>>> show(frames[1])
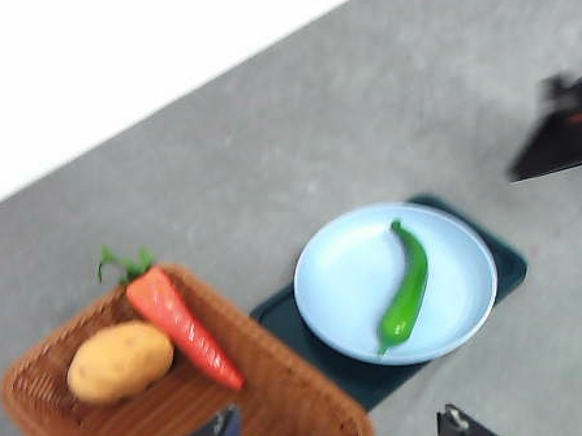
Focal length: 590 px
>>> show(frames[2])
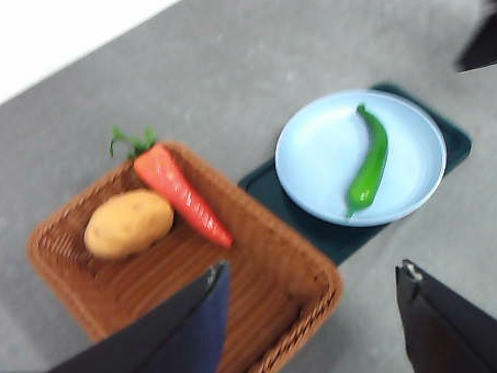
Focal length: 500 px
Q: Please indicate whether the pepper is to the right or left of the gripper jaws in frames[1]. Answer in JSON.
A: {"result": "right"}
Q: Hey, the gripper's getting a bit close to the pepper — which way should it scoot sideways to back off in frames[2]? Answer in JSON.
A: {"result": "left"}
